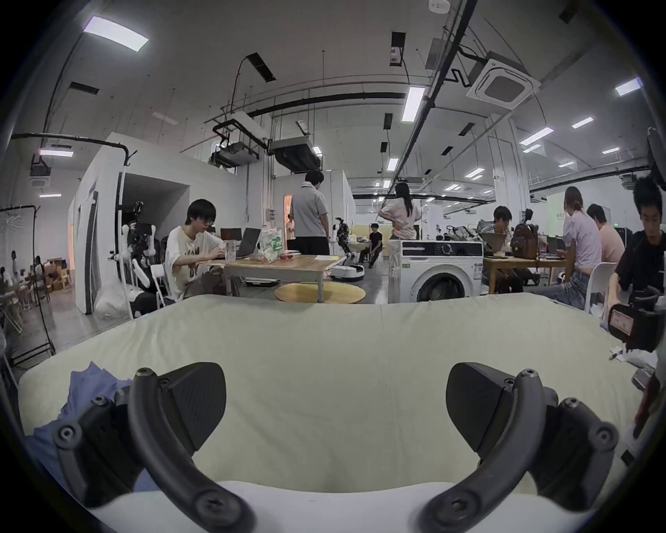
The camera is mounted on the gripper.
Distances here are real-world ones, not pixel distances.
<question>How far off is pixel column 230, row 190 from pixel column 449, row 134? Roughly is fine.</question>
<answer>~8.1 m.</answer>
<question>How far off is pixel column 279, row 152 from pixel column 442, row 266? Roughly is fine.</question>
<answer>~5.1 m.</answer>
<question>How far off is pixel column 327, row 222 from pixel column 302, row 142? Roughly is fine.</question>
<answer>~3.5 m.</answer>
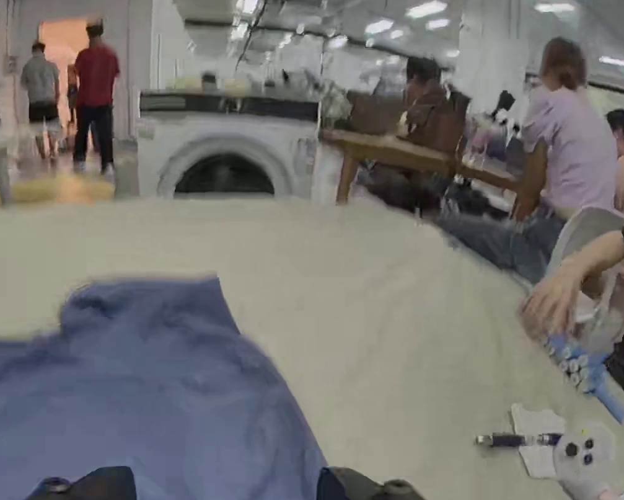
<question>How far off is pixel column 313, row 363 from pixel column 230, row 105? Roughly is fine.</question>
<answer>~0.9 m.</answer>
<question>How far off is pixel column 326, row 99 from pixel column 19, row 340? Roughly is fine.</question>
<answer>~1.3 m.</answer>
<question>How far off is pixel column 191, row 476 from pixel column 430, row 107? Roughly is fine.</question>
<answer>~1.3 m.</answer>
